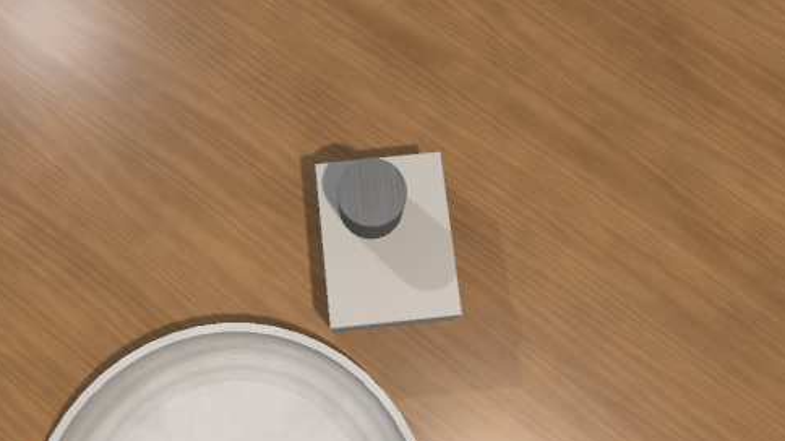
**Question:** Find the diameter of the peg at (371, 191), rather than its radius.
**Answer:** approx. 0.033 m

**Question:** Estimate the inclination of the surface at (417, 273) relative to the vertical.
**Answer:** approx. 90 degrees

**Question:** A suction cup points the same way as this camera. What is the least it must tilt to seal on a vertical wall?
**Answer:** approx. 80 degrees

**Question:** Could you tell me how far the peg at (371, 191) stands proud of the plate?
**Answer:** approx. 0.038 m

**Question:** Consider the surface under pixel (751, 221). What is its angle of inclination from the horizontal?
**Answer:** approx. 0 degrees

